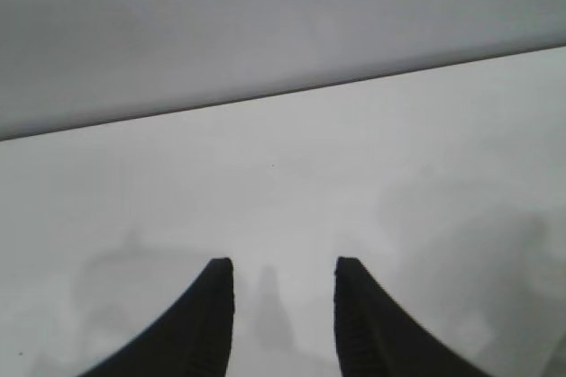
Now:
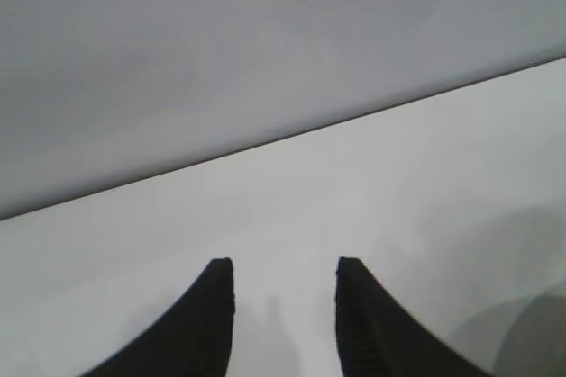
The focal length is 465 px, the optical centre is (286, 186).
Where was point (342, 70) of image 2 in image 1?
[401, 7]
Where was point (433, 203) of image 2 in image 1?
[481, 180]
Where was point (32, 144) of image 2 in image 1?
[13, 49]
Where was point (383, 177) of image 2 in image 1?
[426, 143]
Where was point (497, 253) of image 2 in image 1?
[548, 244]
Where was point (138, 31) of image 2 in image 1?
out of view
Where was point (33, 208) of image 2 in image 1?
[10, 132]
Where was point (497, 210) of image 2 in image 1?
[552, 195]
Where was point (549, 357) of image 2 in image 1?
out of view
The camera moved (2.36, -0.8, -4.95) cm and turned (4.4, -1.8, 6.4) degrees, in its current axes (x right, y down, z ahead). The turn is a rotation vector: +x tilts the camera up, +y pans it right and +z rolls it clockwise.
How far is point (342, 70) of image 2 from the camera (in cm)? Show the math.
Same point in image 1: (401, 7)
Lens distortion: small
With the camera's turn undone = (401, 7) rotated by (-4.4, 1.8, -6.4) degrees = (395, 34)
Disparity in x = 395 - 342 = 53 px
Pixels from centre = 395 - 286 = 109 px
Depth = (focal length * move right - pixels from centre * move ahead) / disparity = (465 * 2.36 - 109 * (-4.95)) / 53 = (1097.4 - (-539.55)) / 53 = 1636.95 / 53 = 30.9 cm
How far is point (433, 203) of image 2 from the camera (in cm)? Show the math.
Same point in image 1: (481, 180)
Lens distortion: small
With the camera's turn undone = (481, 180) rotated by (-4.4, 1.8, -6.4) degrees = (499, 193)
Disparity in x = 499 - 433 = 66 px
Pixels from centre = 499 - 286 = 213 px
Depth = (focal length * move right - pixels from centre * move ahead) / disparity = (465 * 2.36 - 213 * (-4.95)) / 66 = (1097.4 - (-1054.35)) / 66 = 2151.75 / 66 = 32.6 cm
